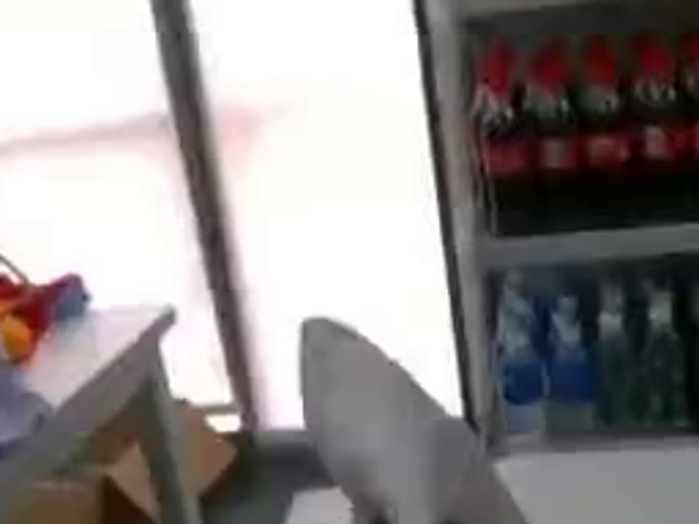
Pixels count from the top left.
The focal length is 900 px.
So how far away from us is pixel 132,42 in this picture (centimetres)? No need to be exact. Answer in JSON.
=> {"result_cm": 206}
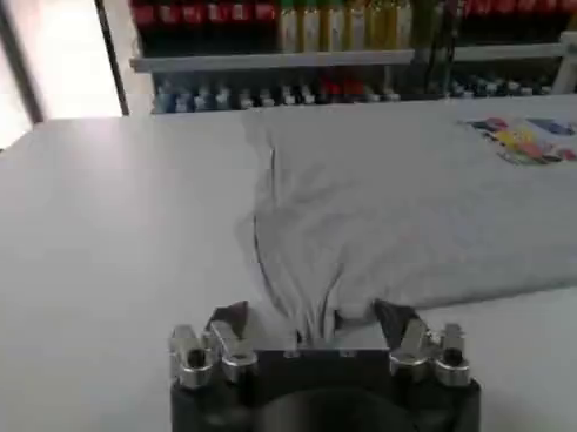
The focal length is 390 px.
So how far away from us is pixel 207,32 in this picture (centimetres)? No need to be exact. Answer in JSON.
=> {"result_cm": 118}
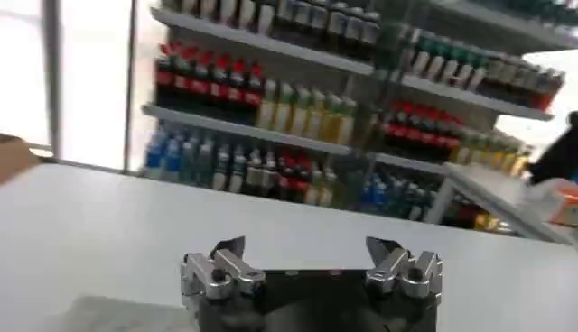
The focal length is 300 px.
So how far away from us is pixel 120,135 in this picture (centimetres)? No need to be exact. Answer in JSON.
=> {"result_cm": 185}
